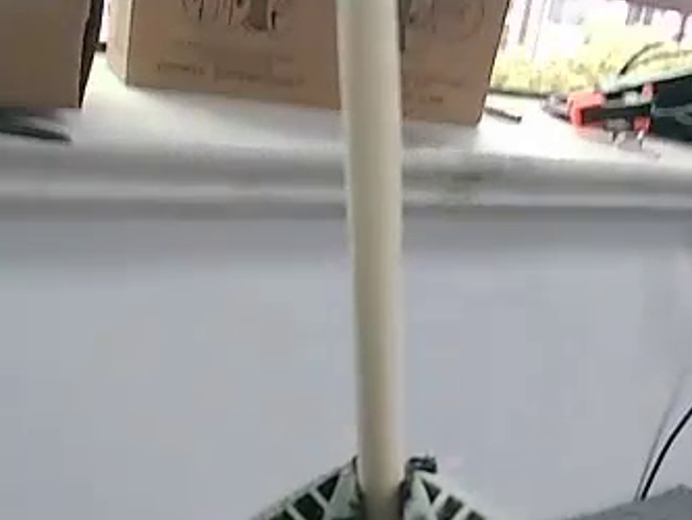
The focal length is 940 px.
how far apart pixel 483,308 and pixel 688,127
Measure in inches. Digits only.
8.1
Who's closer to the camera, pixel 688,127 or pixel 55,258?
pixel 55,258
From where the camera sits, does pixel 483,308 lie nearer than pixel 94,458?
no
Is pixel 185,462 less than 33 inches out from the lens?
yes
If you measured straight from pixel 495,17 to pixel 55,258 with a ruler, what would you get? Measure in inches. Digits only.
9.4
Camera-to-pixel 674,194 range? Measure in inches. Digits only.
20.5
